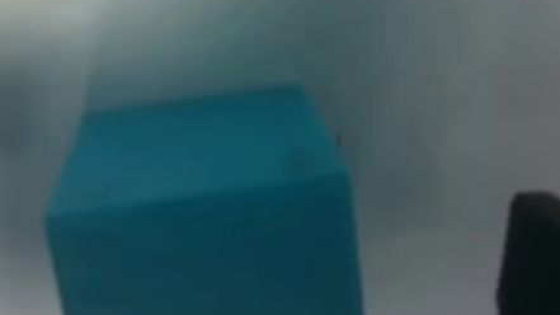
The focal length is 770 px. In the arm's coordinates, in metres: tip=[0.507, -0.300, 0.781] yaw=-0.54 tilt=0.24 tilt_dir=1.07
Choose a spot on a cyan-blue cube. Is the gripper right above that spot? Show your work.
Cyan-blue cube: pixel (203, 222)
Spot straight below the gripper: (221, 238)
Error right in the picture ≈ -0.003 m
Error up in the picture ≈ 0.010 m
Picture right, in the arm's axes = (cos(yaw), sin(yaw)) = (cos(-0.54), sin(-0.54)) = (0.858, -0.514)
Picture up, in the arm's axes = (-sin(yaw), cos(yaw)) = (0.514, 0.858)
Move = error right * picture right + error up * picture up = -0.003 * (0.858, -0.514) + 0.010 * (0.514, 0.858) = (0.003, 0.010) m
Goal = tip + move = (0.507, -0.300) + (0.003, 0.010) = (0.510, -0.290) m
Distance to move = sqrt(0.003^2 + 0.010^2) = 0.010 m
Lined up (within 0.02 m)? 0.010 < 0.02, so yes
